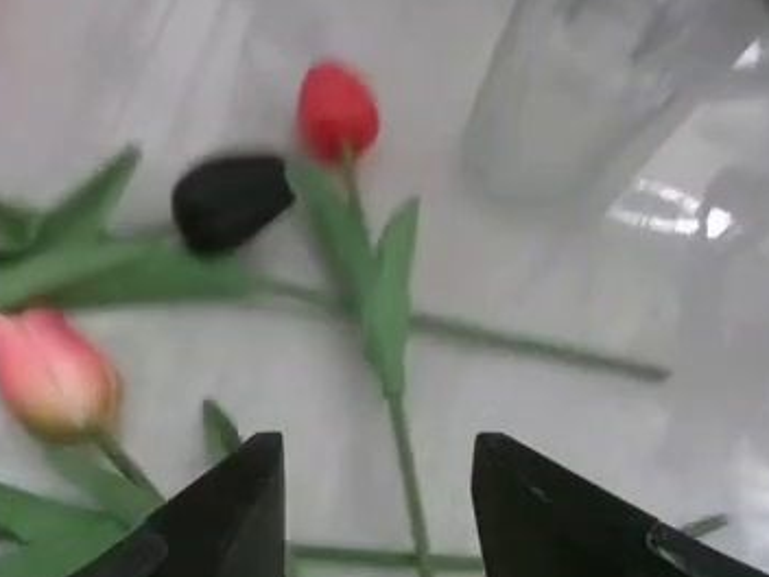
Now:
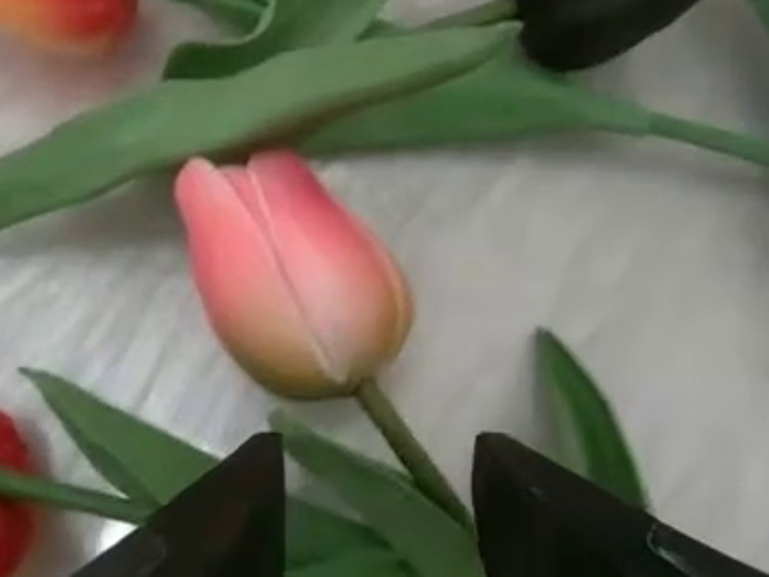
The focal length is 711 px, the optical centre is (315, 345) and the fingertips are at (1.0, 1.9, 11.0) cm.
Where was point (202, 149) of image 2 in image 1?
out of view
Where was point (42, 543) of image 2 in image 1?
out of view
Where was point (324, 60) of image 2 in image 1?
[71, 255]
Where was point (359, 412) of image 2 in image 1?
[98, 449]
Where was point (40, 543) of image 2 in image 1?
out of view
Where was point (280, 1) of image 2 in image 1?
[42, 224]
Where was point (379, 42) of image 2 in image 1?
[104, 245]
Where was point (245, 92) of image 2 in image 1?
[23, 274]
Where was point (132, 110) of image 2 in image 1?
out of view
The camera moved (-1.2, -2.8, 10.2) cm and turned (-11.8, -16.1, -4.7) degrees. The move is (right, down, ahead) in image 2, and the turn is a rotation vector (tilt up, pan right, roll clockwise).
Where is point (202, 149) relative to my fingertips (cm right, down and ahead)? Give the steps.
Same point in image 1: out of view, so can't triangulate
Depth ≈ 12.2 cm
Right of the camera = (x − centre x) × depth / focal length = (202 − 315) × 12.2 / 711 = -1.9 cm
Down from the camera = (y − centre y) × depth / focal length = (149 − 345) × 12.2 / 711 = -3.4 cm
Offset = (right, down, depth) − fingertips = (-1.9, -3.4, 12.2) − (1.0, 1.9, 11.0) = (-2.9, -5.3, 1.2) cm
Between the fingers? no
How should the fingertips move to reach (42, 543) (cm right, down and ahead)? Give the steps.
Same point in image 1: out of view, so can't triangulate
Depth ≈ 11.7 cm
Right of the camera = (x − centre x) × depth / focal length = (42 − 315) × 11.7 / 711 = -4.5 cm
Down from the camera = (y − centre y) × depth / focal length = (543 − 345) × 11.7 / 711 = 3.3 cm
Offset = (right, down, depth) − fingertips = (-4.5, 3.3, 11.7) − (1.0, 1.9, 11.0) = (-5.5, 1.4, 0.7) cm
Between the fingers? no
